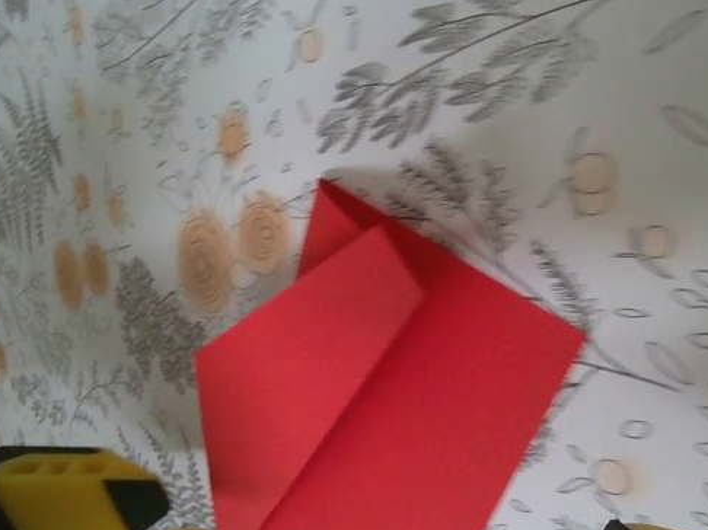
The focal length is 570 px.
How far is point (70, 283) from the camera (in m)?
0.32
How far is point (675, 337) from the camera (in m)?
0.12
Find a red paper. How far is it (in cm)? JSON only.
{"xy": [405, 427], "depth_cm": 16.6}
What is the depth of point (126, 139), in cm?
25.4
